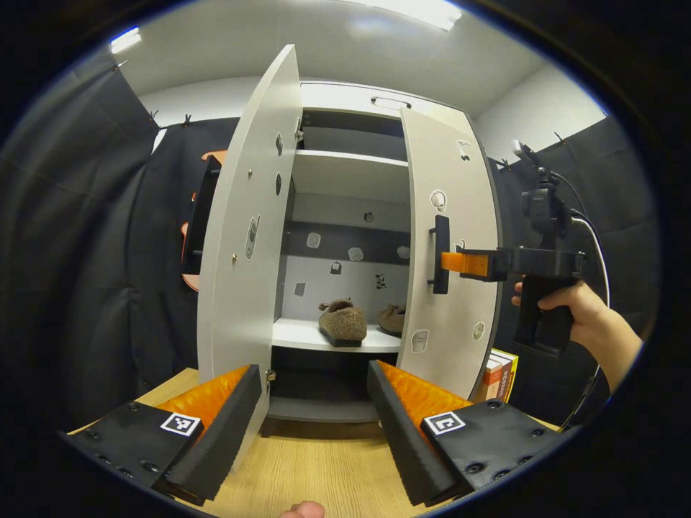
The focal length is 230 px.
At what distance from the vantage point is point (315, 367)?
63.5 centimetres

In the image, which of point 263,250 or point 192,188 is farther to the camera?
point 192,188

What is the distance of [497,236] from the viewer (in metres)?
0.431

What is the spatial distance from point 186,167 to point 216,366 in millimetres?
1080

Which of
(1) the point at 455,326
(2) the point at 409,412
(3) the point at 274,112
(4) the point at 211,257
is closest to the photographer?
(2) the point at 409,412

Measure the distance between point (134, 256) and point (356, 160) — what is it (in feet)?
3.061

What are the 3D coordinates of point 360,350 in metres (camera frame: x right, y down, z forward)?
(0.034, 0.195, 0.408)

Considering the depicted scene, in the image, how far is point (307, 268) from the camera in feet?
2.191

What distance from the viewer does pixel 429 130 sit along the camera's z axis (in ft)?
1.360

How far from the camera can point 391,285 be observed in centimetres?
70.8

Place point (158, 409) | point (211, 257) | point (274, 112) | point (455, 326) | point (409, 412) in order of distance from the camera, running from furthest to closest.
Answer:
1. point (455, 326)
2. point (274, 112)
3. point (211, 257)
4. point (409, 412)
5. point (158, 409)

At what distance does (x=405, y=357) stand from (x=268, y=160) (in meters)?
0.406

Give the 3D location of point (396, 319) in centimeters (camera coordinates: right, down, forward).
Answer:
(12.0, 15.5, 50.6)

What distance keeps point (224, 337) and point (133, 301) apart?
2.957 feet

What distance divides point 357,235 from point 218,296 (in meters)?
0.565

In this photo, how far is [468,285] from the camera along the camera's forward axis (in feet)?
1.320

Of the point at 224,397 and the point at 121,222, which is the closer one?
the point at 224,397

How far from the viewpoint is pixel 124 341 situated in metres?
0.563

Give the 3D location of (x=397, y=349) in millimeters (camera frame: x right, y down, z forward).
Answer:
(109, 201, 420)

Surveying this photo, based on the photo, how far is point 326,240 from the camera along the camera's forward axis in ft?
2.235

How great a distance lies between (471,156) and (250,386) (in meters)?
0.612

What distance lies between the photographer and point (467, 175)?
42.5 cm

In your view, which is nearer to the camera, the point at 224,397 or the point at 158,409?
the point at 158,409
